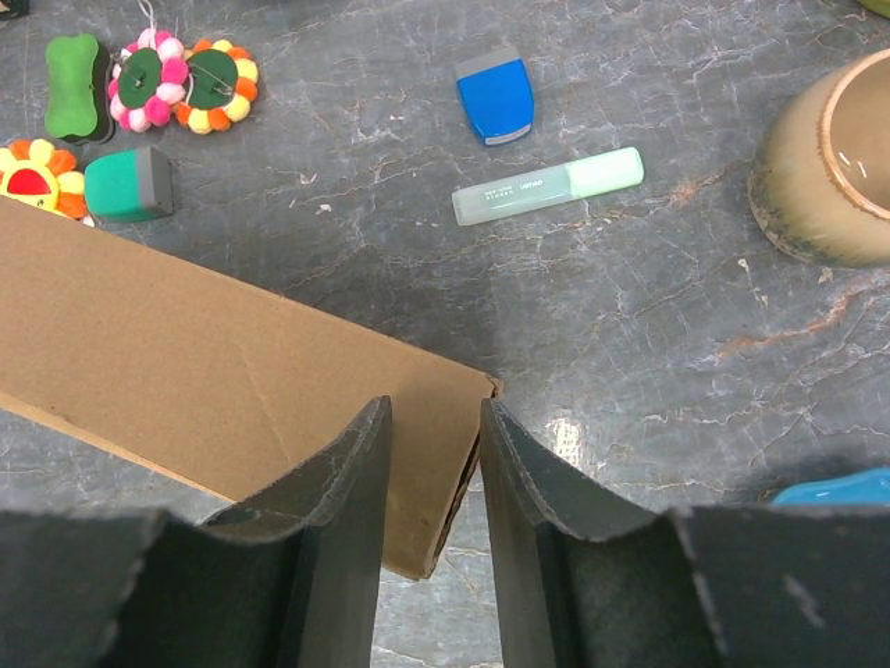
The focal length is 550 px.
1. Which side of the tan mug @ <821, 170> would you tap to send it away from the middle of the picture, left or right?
Left.
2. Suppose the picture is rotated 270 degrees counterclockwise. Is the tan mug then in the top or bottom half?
Bottom.
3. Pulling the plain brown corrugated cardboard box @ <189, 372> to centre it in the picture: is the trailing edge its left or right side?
Left.
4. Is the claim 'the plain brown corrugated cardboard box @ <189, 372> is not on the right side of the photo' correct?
Yes.
